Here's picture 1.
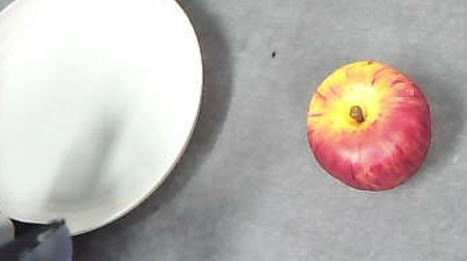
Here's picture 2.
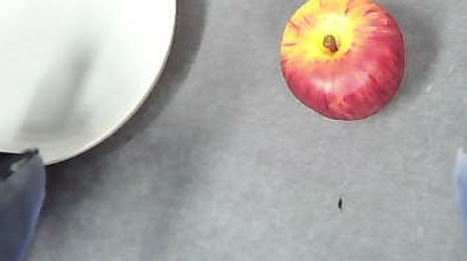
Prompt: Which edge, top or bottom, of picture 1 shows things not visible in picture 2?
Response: top

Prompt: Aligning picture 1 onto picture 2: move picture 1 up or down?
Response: up

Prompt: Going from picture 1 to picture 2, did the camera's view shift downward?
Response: yes

